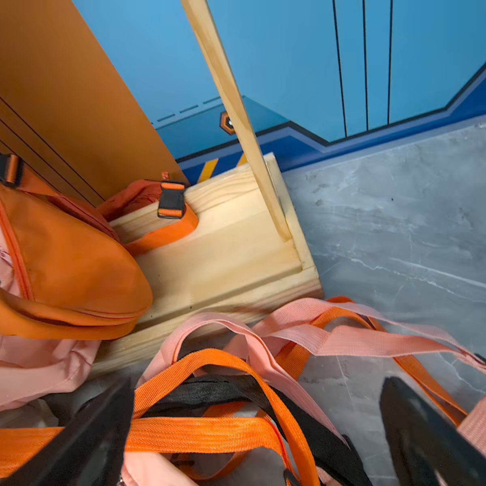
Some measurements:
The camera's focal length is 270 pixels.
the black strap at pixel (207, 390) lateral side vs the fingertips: Left.
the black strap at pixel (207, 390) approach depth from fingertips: 0.13 m.
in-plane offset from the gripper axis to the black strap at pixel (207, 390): 0.05 m to the left, 0.18 m down.
